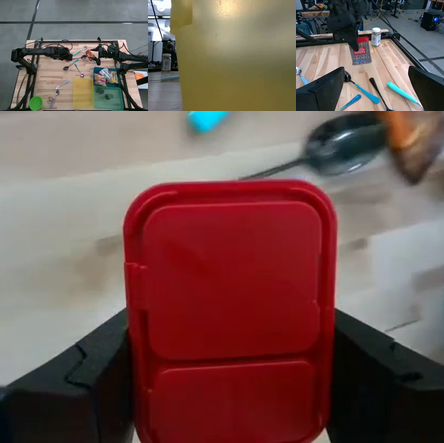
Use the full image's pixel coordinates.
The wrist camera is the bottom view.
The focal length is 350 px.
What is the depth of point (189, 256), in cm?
7.4
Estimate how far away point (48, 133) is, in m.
0.22
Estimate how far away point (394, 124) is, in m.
0.29
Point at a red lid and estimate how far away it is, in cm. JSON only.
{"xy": [231, 309], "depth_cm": 7.5}
